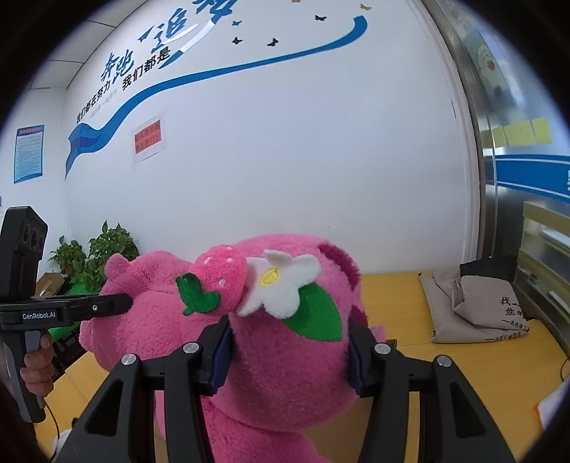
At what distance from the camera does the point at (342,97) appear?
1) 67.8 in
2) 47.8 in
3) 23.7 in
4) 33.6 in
3) 23.7 in

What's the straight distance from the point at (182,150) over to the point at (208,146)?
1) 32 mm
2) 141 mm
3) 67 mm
2) 141 mm

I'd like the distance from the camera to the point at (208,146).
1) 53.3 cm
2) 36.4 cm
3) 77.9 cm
3) 77.9 cm

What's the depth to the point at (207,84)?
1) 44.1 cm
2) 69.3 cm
2) 69.3 cm

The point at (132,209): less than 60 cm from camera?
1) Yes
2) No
2) No

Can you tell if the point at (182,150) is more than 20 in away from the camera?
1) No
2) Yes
2) Yes

